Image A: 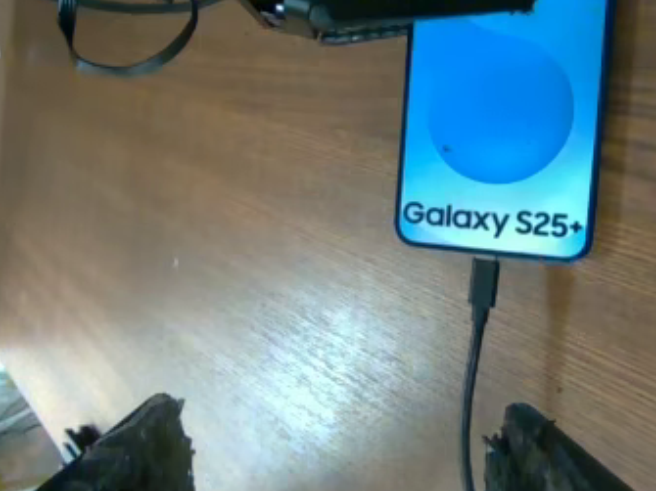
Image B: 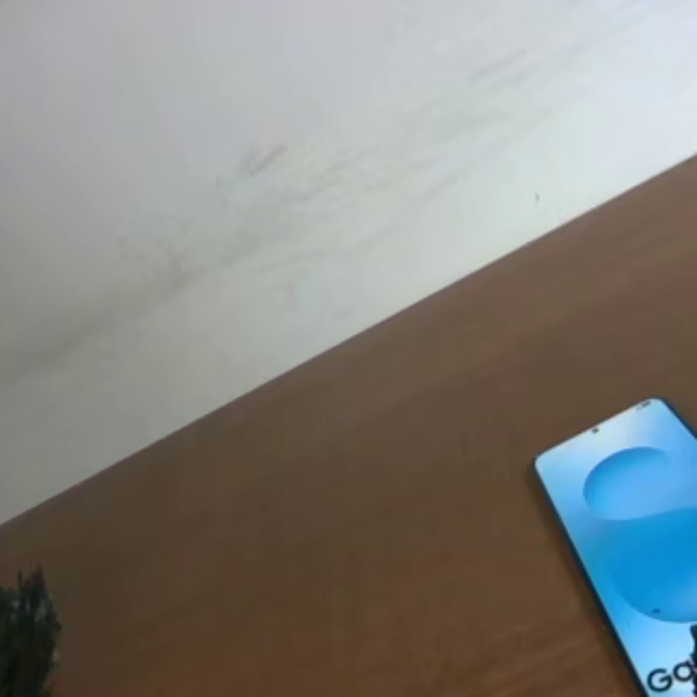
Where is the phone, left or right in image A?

Right.

